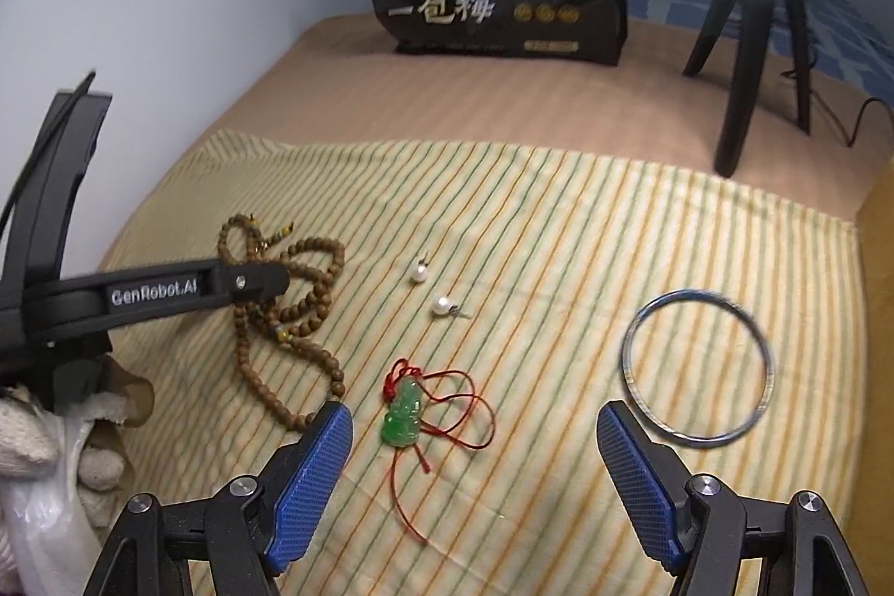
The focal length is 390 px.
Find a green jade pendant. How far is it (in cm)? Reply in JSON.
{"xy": [399, 431], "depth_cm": 15.0}
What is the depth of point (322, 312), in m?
0.189
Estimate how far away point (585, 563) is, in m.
0.114
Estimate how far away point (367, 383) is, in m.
0.167
